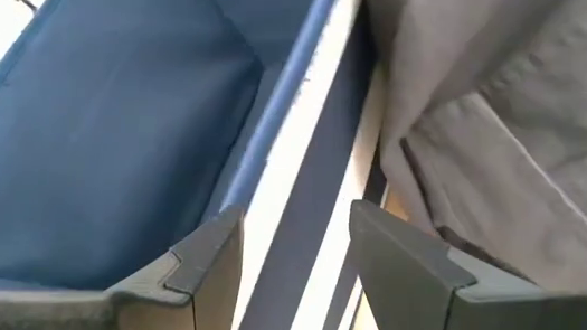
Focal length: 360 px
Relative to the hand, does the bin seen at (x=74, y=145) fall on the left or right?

Left.

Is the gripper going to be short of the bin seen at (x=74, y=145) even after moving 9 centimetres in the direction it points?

Yes.

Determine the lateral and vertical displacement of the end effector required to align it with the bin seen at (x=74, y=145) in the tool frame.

Left: 18.9 centimetres; down: 4.7 centimetres.

